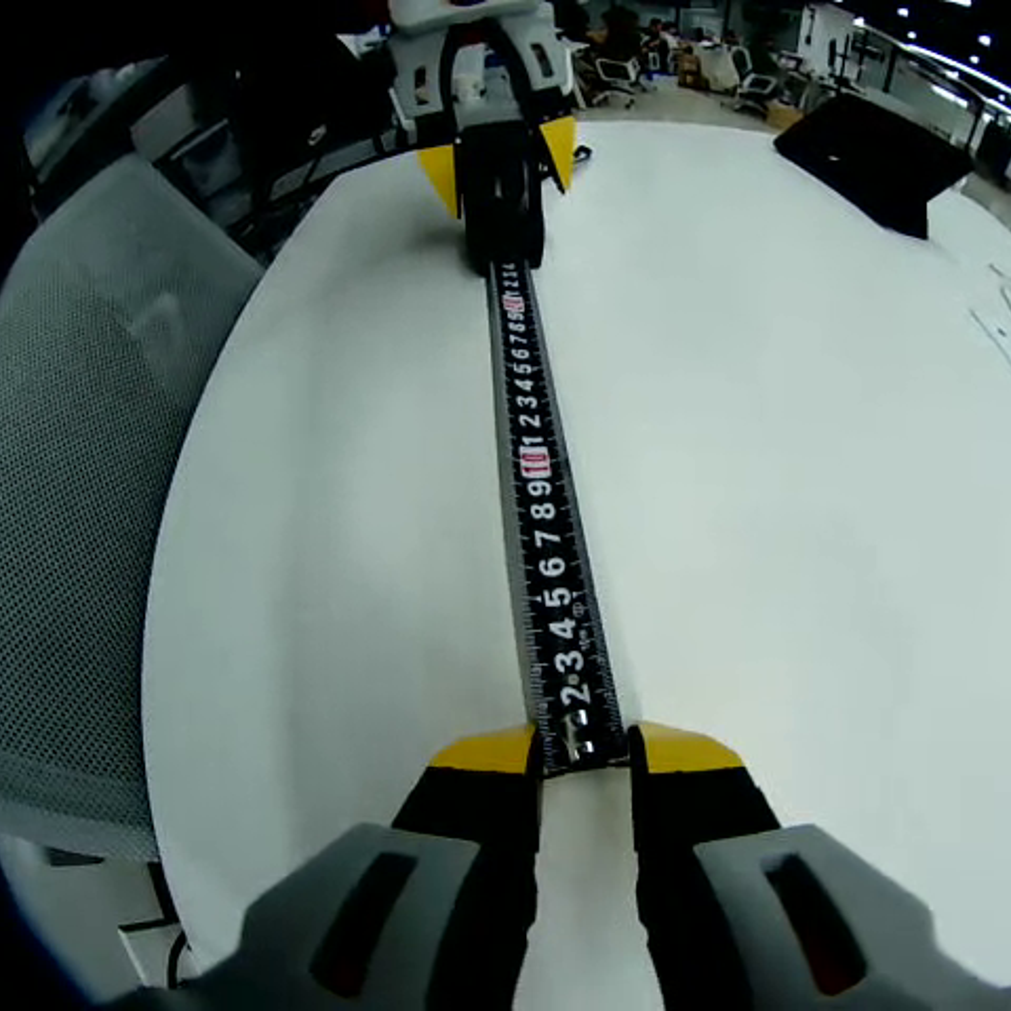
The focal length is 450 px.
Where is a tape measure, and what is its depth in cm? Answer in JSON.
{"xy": [571, 694], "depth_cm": 12.1}
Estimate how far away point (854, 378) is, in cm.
18.8
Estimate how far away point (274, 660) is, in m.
0.136
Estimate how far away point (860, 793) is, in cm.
10.8
